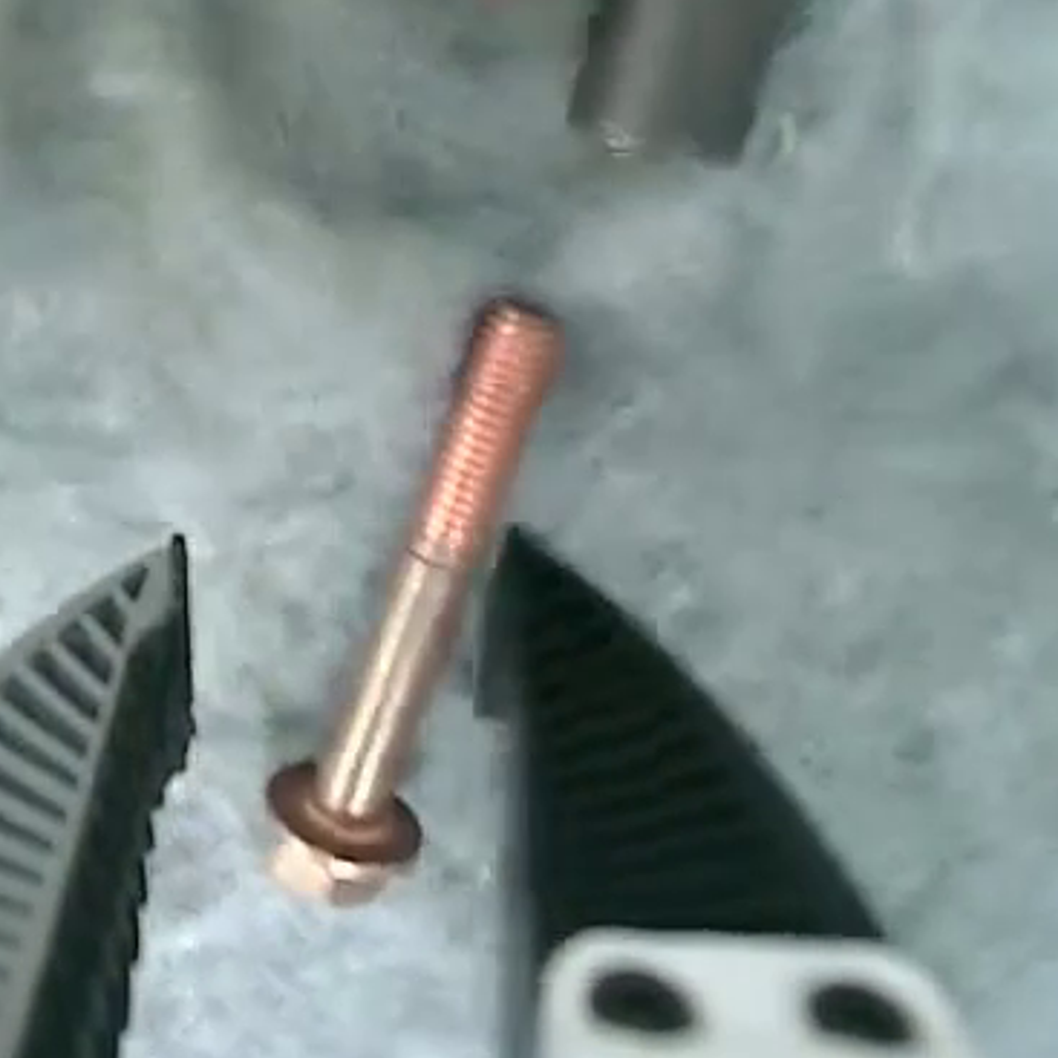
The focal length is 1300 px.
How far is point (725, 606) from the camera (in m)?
0.157
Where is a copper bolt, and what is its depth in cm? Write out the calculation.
Position in the image: (350, 831)
Edges: (320, 897), (488, 306)
Size in pixels = sqrt((488 - 320)^2 + (897 - 306)^2) = 614 px
Physical size: about 7.6 cm
Depth = focal length * physical size / size in pixels = 1300 * 7.6 / 614 = 16.1 cm
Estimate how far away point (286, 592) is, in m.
0.166
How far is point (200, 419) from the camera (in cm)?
15.8
